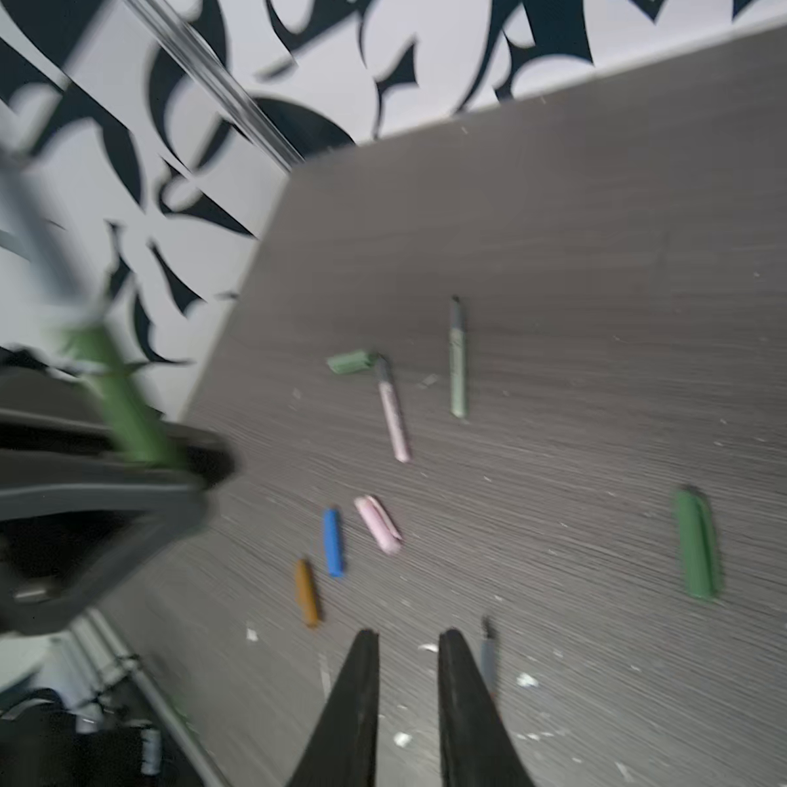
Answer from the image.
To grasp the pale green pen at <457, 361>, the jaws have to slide right.
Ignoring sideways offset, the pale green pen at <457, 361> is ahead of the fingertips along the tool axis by 31.2 cm.
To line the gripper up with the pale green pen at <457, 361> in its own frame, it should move 4.7 cm to the right and 6.7 cm down.
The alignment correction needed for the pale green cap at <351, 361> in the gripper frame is 6.0 cm to the left and 9.8 cm down.
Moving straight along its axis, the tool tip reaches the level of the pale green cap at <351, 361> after 38.9 cm.
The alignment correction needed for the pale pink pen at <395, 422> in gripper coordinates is 1.1 cm to the left and 12.1 cm down.
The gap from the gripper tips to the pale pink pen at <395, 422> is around 32.8 cm.
